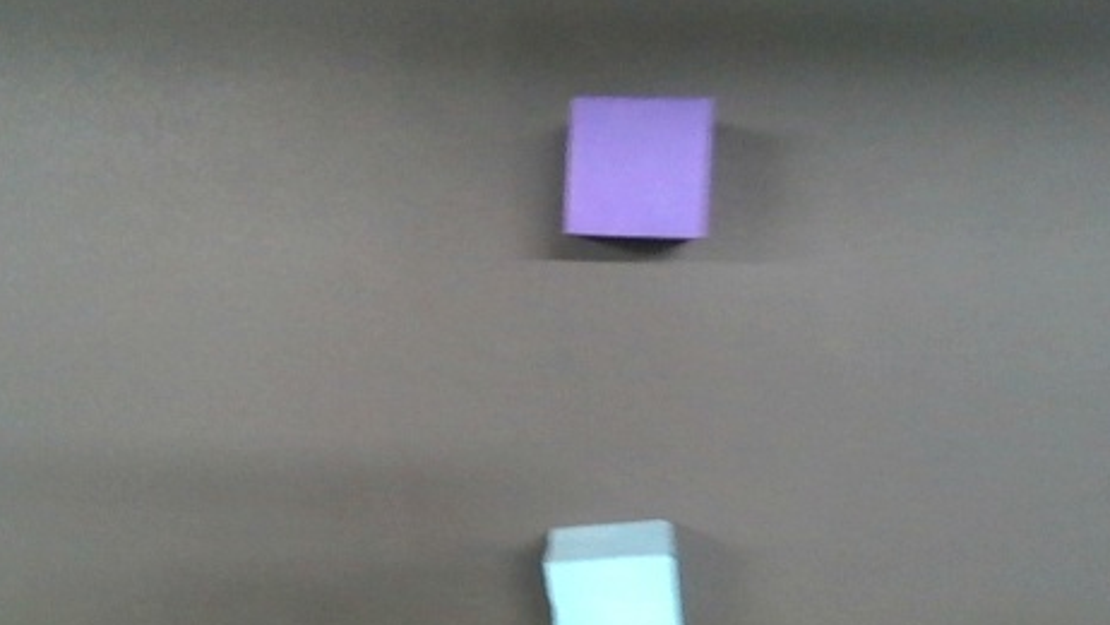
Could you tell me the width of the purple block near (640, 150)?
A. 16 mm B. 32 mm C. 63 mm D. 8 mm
C.
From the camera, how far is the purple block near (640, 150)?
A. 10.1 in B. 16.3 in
B.
